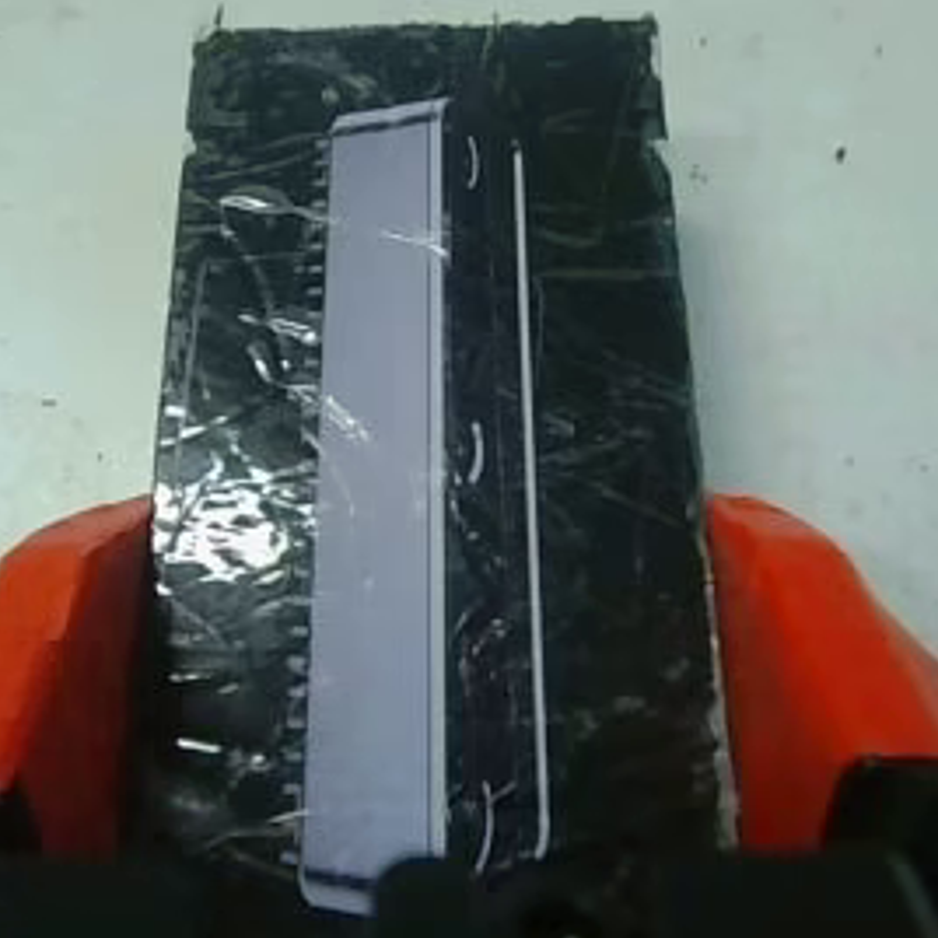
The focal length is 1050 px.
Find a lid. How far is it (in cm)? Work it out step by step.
Pixel: (418, 341)
Edge pixels: (160, 477), (699, 457)
Size in the image = √((699 - 160)² + (477 - 457)²) = 539 px
Physical size ≈ 6.2 cm
Distance = focal length × physical size / size in the image = 1050 × 6.2 / 539 = 12.1 cm
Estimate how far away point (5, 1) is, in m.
0.192
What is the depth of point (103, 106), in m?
0.183
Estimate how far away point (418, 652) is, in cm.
11.3
